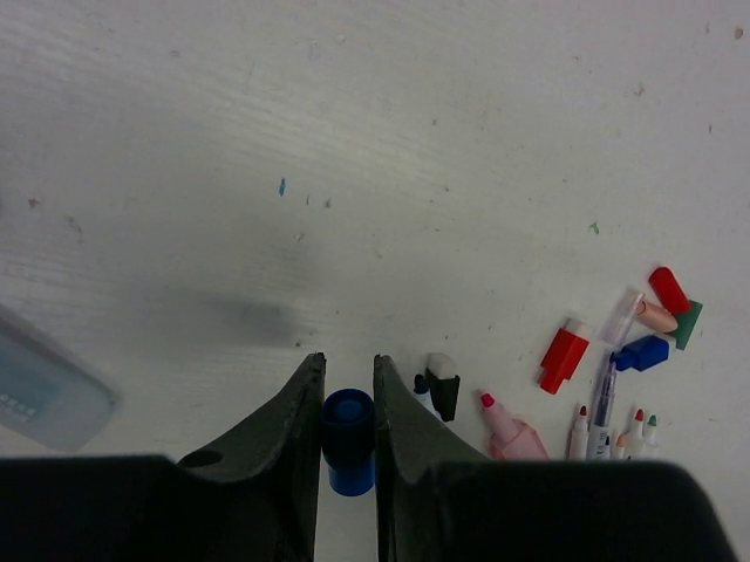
What's the end-to-end length of the red cap at <564, 356>? Tell me briefly.
It's about 33 mm long.
To pick up the red cap at <564, 356>, how wide is it across? Tell me briefly.
Just about 16 mm.
What is the true 3D distance from the pink highlighter at <513, 441> to the red cap at <564, 356>? Tell me briefly.
Somewhere around 52 mm.
